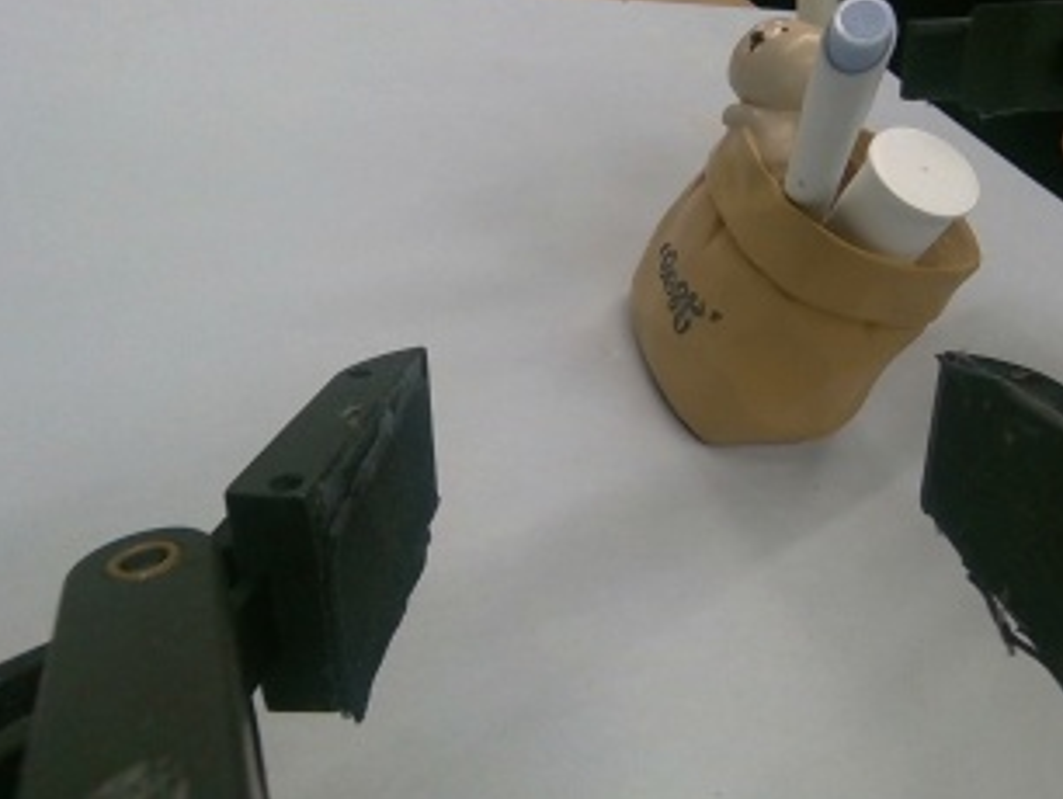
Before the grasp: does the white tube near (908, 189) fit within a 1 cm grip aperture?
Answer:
nope
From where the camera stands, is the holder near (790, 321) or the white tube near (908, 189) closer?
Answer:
white tube
